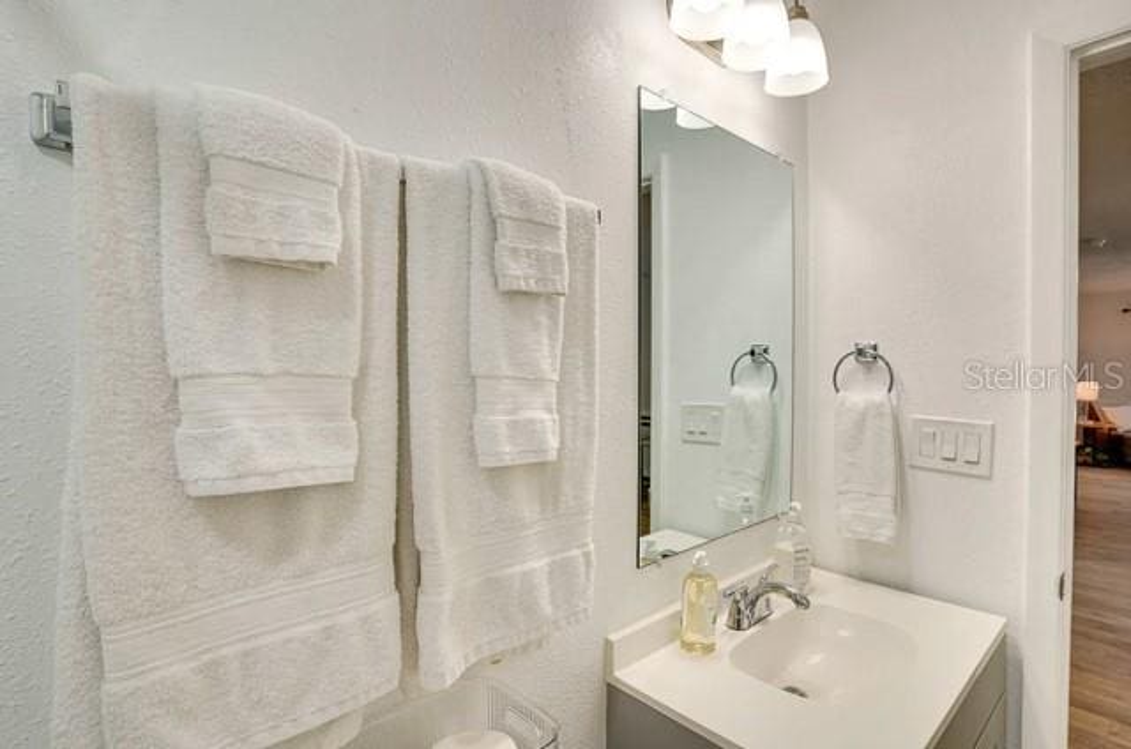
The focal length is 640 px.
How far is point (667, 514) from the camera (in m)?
1.132
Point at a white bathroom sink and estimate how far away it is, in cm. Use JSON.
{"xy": [826, 654], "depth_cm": 123.7}
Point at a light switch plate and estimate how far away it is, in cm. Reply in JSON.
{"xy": [953, 446], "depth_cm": 126.9}
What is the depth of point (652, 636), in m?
1.066
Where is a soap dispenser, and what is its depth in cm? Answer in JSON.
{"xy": [698, 608], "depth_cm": 107.6}
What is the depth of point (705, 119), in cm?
119.6
